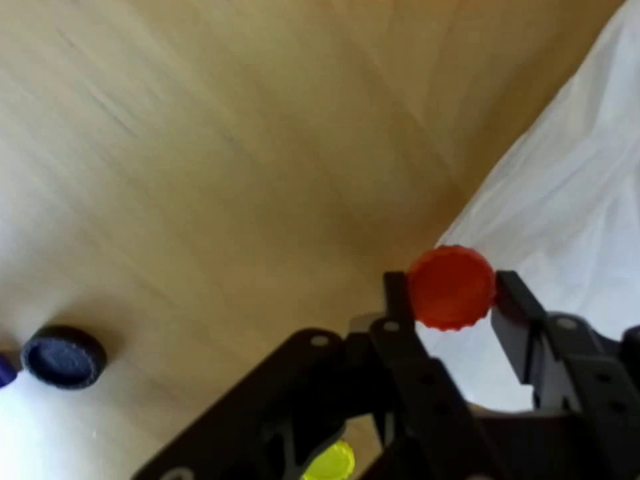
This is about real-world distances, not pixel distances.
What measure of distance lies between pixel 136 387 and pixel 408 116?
0.567 feet

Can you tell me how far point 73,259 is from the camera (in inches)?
7.78

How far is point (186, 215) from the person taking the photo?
0.607 ft

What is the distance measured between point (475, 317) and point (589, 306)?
0.072 metres

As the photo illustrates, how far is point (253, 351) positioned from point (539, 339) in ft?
0.428

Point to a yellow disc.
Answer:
(330,461)

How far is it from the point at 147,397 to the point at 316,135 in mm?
151

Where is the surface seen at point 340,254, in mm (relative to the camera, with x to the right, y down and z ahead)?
(8, 6, 191)

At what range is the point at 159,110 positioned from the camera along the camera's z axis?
165 mm

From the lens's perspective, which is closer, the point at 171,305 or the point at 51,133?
the point at 51,133

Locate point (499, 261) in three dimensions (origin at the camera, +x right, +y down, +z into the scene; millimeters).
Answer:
(70, 9, 187)

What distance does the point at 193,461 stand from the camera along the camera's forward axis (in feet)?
0.279

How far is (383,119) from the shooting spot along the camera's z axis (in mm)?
163

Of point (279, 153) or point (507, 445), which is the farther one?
point (279, 153)

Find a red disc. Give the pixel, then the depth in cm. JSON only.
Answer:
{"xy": [451, 288], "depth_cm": 15.9}

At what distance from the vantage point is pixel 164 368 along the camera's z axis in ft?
0.741

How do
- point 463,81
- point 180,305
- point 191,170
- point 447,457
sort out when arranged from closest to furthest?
1. point 447,457
2. point 463,81
3. point 191,170
4. point 180,305

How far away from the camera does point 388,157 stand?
16.9 centimetres

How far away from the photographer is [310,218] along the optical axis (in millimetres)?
183

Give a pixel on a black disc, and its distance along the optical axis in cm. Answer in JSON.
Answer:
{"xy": [63, 357], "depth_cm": 21.5}
